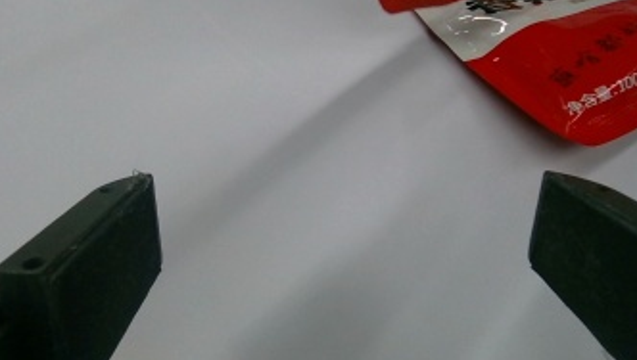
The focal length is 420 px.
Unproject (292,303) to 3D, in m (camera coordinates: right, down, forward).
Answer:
(-0.009, 0.043, 0.147)

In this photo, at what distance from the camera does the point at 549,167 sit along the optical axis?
0.552ft

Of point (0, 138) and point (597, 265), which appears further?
point (0, 138)

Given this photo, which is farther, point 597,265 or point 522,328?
point 522,328

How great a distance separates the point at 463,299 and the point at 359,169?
6.4 cm

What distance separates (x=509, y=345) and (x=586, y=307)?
58 mm

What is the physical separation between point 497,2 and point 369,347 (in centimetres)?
18.3

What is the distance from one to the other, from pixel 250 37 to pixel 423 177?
5.00 inches

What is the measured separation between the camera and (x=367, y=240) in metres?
0.158

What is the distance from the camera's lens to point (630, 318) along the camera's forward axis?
2.92 inches

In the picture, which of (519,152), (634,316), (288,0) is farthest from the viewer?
(288,0)

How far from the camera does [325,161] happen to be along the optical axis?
0.179 meters

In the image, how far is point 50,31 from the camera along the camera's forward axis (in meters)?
0.251

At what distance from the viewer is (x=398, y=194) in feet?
0.550

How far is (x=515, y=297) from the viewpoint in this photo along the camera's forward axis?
0.142m

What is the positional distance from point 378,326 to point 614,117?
121 millimetres

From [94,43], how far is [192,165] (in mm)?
123

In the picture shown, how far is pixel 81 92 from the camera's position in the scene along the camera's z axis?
217 millimetres

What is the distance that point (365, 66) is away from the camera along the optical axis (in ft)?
0.686

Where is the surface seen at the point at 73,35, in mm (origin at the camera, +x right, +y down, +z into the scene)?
(-151, -89, 246)

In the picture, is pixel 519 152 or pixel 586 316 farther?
pixel 519 152

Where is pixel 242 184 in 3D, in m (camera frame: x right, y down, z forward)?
(-0.032, 0.002, 0.176)

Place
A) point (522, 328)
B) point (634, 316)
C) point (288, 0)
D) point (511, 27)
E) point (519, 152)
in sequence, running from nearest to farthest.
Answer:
point (634, 316) → point (522, 328) → point (519, 152) → point (511, 27) → point (288, 0)
